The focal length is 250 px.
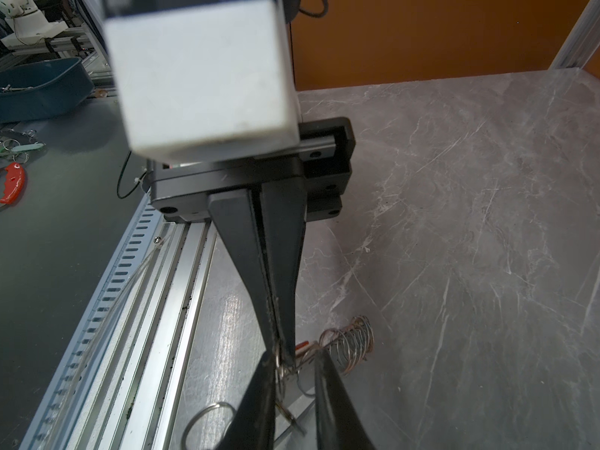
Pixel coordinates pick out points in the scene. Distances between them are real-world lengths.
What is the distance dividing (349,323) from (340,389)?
20.3 cm

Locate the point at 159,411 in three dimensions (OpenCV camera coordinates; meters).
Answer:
(-0.130, 0.160, 0.235)

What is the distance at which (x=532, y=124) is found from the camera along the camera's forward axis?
1.434ft

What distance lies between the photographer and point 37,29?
0.83 m

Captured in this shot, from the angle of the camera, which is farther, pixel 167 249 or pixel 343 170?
pixel 167 249

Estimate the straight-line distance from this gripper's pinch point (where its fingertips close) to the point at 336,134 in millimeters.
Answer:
97

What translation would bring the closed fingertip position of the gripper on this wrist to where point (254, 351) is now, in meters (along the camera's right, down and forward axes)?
(-0.043, 0.071, 0.161)

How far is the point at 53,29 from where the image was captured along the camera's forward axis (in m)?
0.87

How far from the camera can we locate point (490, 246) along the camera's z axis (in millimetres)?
309

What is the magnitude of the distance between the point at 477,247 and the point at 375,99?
1.126ft

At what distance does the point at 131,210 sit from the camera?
38.1 centimetres

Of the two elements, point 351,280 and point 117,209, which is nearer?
point 351,280

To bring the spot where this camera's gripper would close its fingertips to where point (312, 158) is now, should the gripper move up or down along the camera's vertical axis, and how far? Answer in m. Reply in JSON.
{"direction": "up", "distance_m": 0.079}

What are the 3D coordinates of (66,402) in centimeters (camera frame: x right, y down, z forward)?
(-22.3, 15.9, 24.1)

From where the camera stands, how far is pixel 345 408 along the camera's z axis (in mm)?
67

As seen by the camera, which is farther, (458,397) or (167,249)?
(167,249)

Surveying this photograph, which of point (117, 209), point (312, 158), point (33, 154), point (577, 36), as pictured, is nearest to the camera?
point (312, 158)

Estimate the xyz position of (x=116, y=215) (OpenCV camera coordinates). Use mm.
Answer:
(-278, -14, 376)

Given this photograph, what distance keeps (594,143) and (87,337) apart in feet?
2.42

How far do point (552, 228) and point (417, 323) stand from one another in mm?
217

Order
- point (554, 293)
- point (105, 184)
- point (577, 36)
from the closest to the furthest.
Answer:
point (554, 293) → point (105, 184) → point (577, 36)

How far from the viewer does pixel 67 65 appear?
59.0 cm

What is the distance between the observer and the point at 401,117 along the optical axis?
47.5 cm

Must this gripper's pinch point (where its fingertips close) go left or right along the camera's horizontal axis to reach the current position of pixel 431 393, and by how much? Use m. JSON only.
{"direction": "right", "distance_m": 0.118}

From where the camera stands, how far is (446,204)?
1.144 feet

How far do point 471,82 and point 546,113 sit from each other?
0.14 m

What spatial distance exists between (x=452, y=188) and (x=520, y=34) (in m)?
0.45
